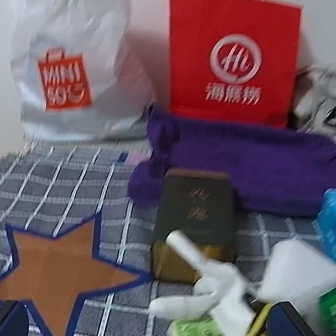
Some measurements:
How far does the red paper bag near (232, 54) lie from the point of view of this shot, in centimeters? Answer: 48.0 centimeters
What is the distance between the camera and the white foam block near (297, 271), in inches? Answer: 7.9 inches
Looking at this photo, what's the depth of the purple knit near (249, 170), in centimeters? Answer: 46.5 centimeters
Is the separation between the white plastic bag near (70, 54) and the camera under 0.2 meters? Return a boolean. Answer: false
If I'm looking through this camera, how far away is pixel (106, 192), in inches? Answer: 16.0 inches
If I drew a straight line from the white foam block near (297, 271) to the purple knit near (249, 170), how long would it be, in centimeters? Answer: 27.5 centimeters
